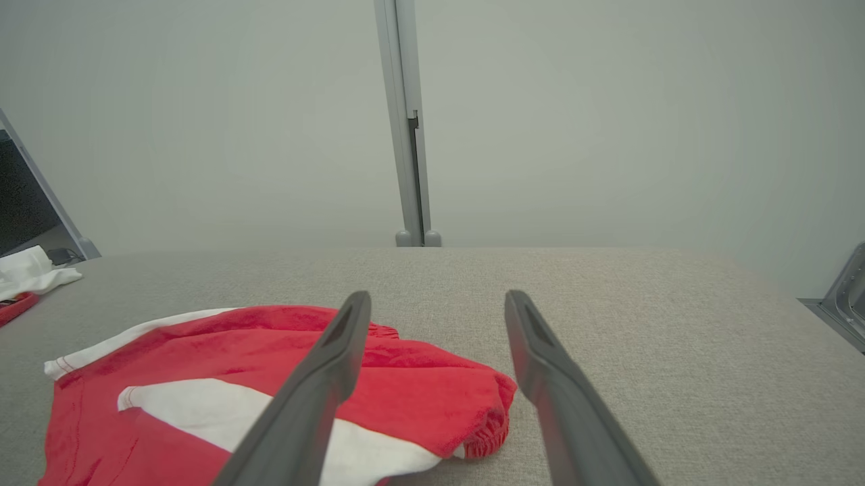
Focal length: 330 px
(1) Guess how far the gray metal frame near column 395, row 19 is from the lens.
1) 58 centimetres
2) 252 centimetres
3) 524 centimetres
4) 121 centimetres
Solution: 1
